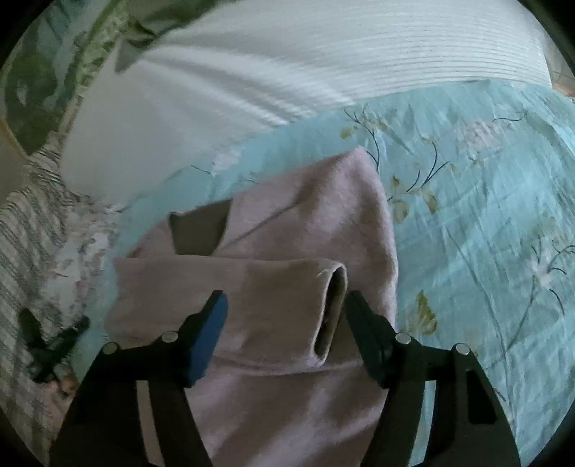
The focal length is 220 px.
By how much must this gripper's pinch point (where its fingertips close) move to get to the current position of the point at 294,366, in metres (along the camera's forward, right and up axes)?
(0.005, 0.005, -0.054)

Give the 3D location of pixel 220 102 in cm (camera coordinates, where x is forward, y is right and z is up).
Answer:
(30.5, -10.6, 21.9)

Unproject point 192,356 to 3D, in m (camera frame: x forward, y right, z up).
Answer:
(0.068, -0.034, -0.045)

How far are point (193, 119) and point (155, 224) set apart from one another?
0.216 metres

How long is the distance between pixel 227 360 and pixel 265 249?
0.113 m

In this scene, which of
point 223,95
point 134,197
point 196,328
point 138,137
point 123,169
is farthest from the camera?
point 134,197

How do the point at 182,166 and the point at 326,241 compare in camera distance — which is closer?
the point at 326,241

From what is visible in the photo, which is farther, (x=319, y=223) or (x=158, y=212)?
(x=158, y=212)

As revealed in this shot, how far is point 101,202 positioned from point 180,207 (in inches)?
18.02

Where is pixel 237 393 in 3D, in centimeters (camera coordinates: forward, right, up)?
(15.5, -4.2, -13.9)

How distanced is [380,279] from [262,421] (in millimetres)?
150

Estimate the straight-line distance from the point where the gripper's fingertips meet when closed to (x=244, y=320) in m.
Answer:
0.059

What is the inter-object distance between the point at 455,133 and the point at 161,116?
457 millimetres

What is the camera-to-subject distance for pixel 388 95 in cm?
26.0

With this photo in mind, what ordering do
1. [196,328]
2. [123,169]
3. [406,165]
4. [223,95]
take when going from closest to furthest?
[196,328], [406,165], [223,95], [123,169]

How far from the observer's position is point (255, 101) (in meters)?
0.304

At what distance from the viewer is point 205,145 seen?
14.63 inches

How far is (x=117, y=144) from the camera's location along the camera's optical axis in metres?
0.361

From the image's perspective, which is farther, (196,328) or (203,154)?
(203,154)

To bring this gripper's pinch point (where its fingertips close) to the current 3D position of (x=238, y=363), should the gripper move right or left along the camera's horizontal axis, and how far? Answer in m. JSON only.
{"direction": "left", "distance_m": 0.040}

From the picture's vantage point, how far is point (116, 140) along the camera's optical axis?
0.353 meters

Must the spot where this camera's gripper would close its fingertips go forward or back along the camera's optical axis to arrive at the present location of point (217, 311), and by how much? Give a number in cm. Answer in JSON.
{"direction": "back", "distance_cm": 2.9}

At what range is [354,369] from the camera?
129 millimetres

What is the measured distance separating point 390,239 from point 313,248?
6.8 cm

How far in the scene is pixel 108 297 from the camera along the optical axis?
1.237 feet

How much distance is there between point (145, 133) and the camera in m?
0.346

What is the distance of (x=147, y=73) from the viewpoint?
24.6cm
